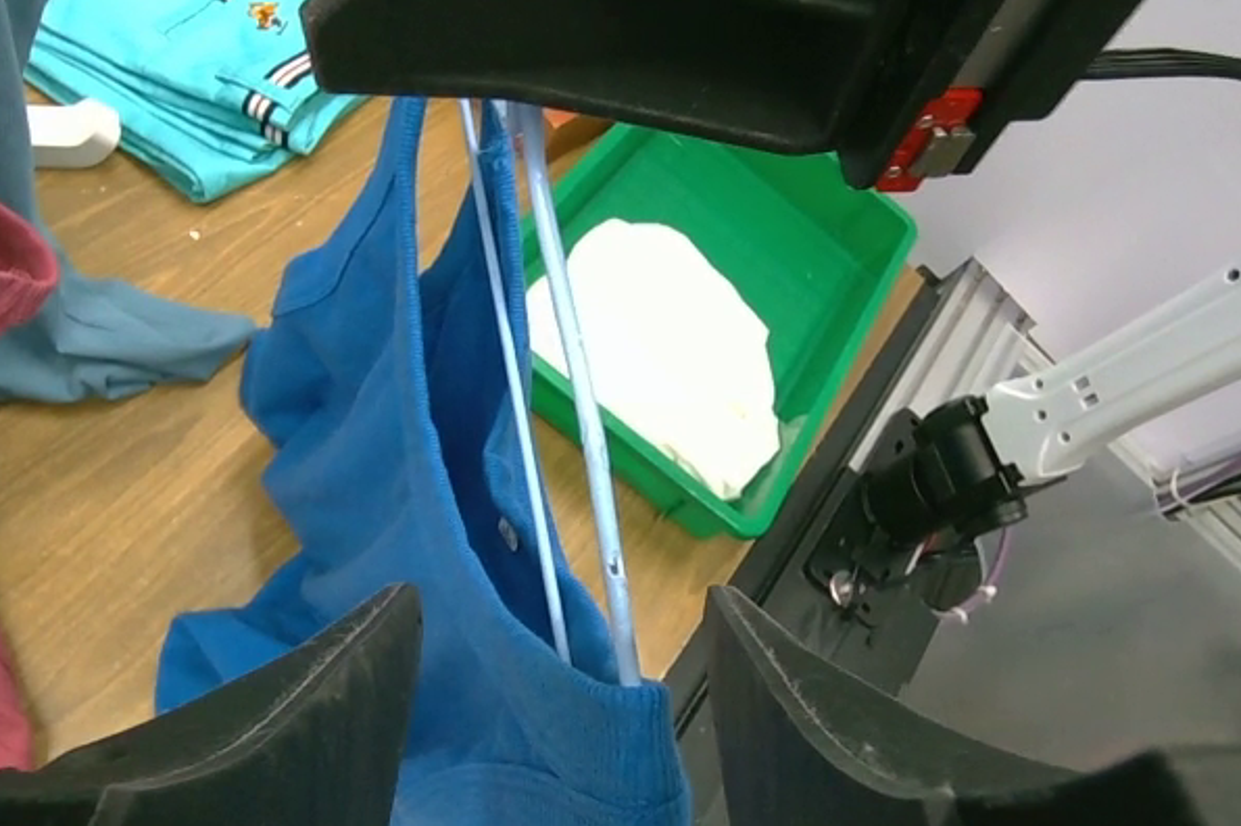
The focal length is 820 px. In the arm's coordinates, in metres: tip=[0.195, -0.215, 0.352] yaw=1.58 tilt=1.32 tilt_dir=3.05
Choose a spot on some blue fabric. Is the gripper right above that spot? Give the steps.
Blue fabric: pixel (541, 779)
Going straight down, the gripper lands at: (345, 775)
Error right in the image ≈ 0.007 m
Error up in the image ≈ -0.028 m
Image right, in the arm's axes = (cos(yaw), sin(yaw)) = (cos(1.58), sin(1.58)) = (-0.009, 1.000)
Image up, in the arm's axes = (-sin(yaw), cos(yaw)) = (-1.000, -0.009)
Move = error right × image right + error up × image up = 0.007 × (-0.009, 1.000) + (-0.028) × (-1.000, -0.009) = (0.028, 0.007) m
New position = tip + move = (0.195, -0.215) + (0.028, 0.007) = (0.223, -0.208) m
Distance to move = √(0.028² + 0.007²) = 0.029 m
Lined up (within 0.02 m)? 0.029 ≥ 0.02, so no
